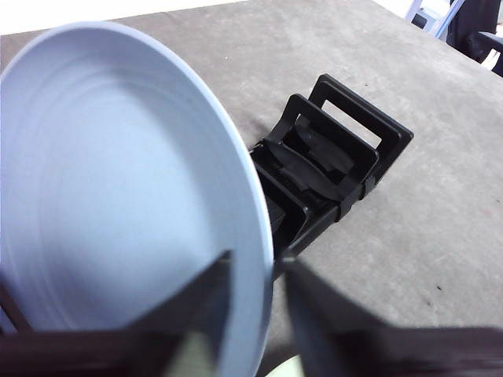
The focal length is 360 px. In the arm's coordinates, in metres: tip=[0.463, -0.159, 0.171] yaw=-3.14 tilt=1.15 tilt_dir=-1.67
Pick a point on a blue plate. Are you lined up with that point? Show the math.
Blue plate: pixel (118, 189)
Where the gripper would land, going straight down: (257, 261)
Offset right in the image ≈ -0.068 m
Offset up in the image ≈ 0.059 m
Image right, in the arm's axes = (cos(yaw), sin(yaw)) = (cos(-3.14), sin(-3.14)) = (-1.000, -0.002)
Image up, in the arm's axes = (-sin(yaw), cos(yaw)) = (0.002, -1.000)
Move = offset right × image right + offset up × image up = -0.068 × (-1.000, -0.002) + 0.059 × (0.002, -1.000) = (0.068, -0.059) m
Goal = tip + move = (0.463, -0.159) + (0.068, -0.059) = (0.531, -0.218) m
Distance to move = √(0.068² + (-0.059)²) = 0.090 m
Lined up (within 0.02 m)? 0.090 ≥ 0.02, so no
